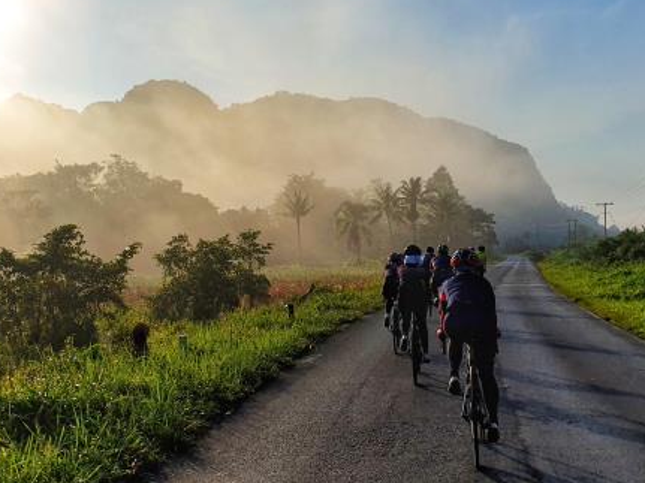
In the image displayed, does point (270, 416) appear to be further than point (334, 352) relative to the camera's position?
No

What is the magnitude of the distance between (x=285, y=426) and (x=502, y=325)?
11.5m

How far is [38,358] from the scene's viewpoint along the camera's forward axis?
15.8m

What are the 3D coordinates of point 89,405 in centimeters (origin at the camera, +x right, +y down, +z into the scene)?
(-289, 204, 769)

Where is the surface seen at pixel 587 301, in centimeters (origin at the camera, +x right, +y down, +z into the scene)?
(1083, 246, 2586)

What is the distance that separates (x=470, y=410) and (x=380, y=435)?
1.26 m

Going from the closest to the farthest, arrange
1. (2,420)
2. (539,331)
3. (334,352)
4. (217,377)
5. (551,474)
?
(551,474) < (2,420) < (217,377) < (334,352) < (539,331)

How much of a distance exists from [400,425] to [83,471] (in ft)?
12.3

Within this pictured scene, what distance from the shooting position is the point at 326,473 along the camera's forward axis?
6087 mm

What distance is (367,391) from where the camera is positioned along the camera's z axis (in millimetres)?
9702

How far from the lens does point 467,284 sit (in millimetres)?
6826

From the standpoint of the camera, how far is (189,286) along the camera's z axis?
2178 cm

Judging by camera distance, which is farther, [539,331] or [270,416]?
[539,331]

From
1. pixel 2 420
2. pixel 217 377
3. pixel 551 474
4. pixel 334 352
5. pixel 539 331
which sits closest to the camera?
pixel 551 474

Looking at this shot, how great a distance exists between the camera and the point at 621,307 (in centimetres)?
2136

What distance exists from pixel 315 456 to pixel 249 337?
7737mm

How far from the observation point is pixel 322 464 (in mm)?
6352

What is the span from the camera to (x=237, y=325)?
1657 centimetres

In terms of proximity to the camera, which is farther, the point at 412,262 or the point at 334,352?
the point at 334,352

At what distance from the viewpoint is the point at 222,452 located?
273 inches

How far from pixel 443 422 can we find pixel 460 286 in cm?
204

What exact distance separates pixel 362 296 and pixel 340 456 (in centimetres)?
2009

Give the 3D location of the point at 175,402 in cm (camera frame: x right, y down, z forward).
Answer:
(-193, 213, 818)
